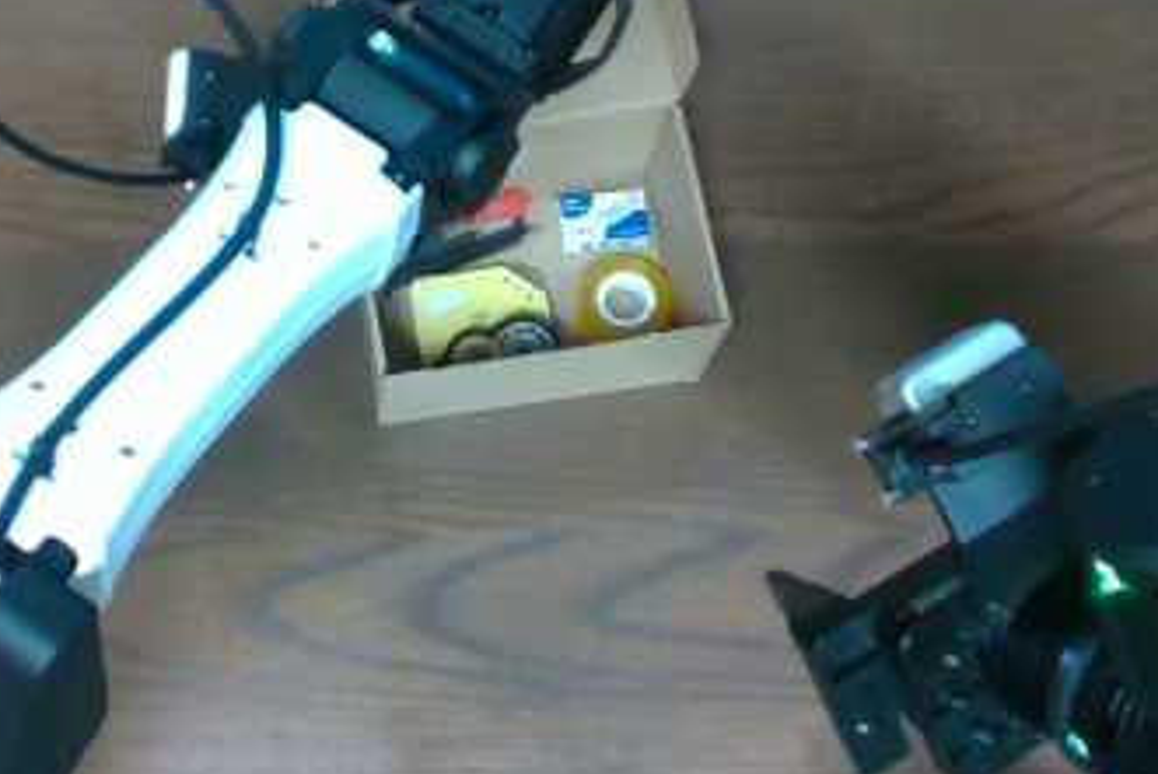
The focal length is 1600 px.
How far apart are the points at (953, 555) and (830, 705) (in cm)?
6.2
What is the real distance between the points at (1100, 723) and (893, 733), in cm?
8.4
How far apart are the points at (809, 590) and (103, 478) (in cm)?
24.2
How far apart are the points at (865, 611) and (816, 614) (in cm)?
1.6
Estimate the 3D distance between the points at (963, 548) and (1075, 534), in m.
0.116
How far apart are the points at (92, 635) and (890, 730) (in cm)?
26.5
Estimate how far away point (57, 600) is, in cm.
43.7
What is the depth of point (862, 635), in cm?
50.6
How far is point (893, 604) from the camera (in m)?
0.498
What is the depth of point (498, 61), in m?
0.594
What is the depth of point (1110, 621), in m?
0.400
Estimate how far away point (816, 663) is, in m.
0.503
